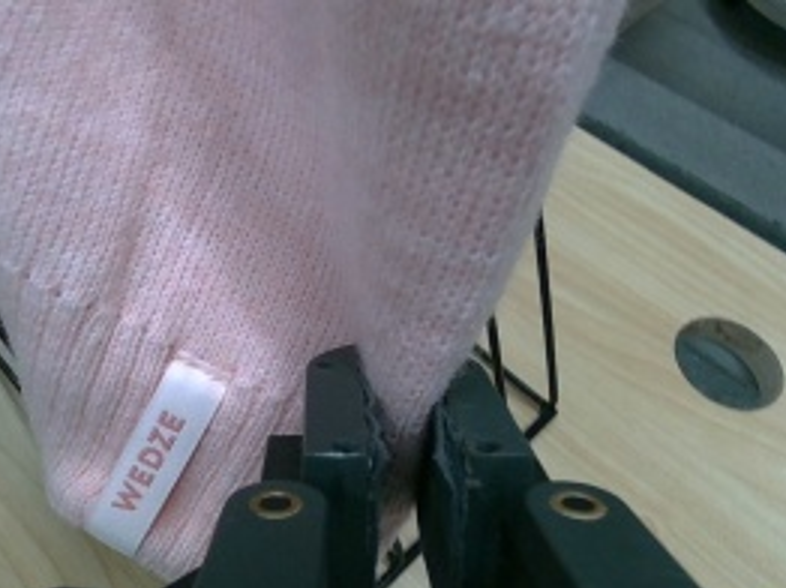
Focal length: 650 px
the white label, width
Measure in mm. -> Maybe 13mm.
Checking: how far is the white label from my camera right now? Measure in mm. -> Maybe 130mm.
